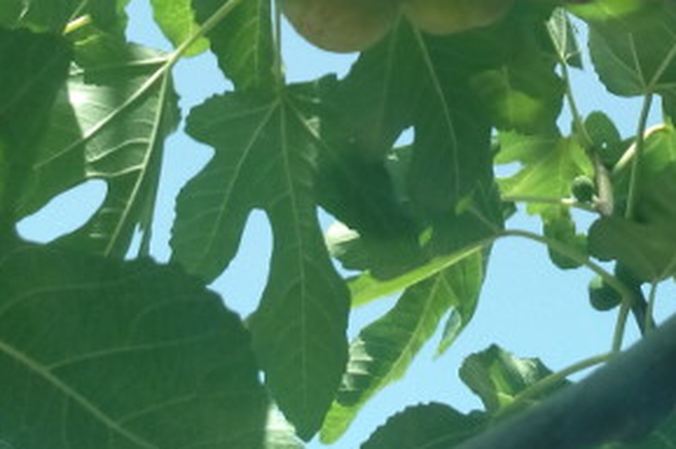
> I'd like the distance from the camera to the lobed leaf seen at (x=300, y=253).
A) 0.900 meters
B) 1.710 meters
A) 0.900 meters
